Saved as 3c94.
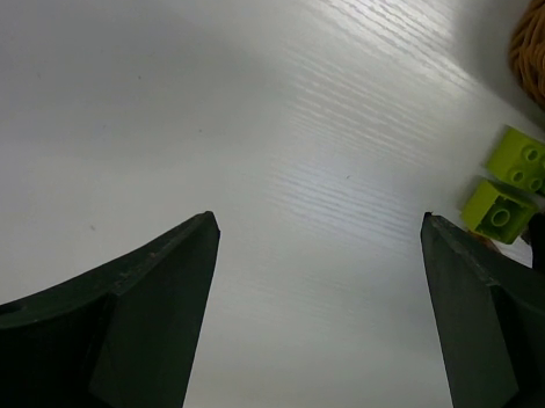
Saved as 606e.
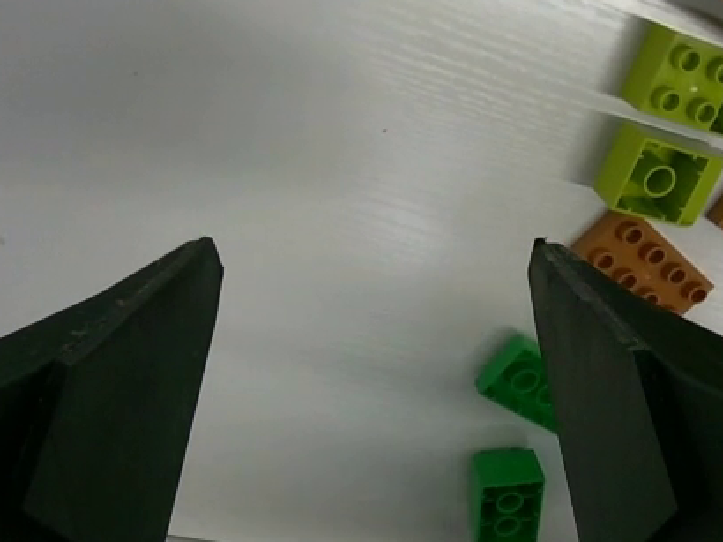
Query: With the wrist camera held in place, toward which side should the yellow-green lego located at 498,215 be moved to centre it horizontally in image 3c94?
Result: left
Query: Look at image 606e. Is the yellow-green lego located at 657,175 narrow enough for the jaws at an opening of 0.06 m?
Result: yes
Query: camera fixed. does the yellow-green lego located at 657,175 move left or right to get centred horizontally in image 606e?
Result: left
